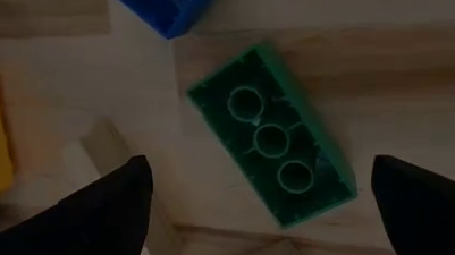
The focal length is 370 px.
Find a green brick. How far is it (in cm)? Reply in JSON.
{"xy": [249, 99], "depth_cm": 13.4}
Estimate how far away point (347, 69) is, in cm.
13.8
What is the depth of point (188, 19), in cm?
13.3
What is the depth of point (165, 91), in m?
0.161
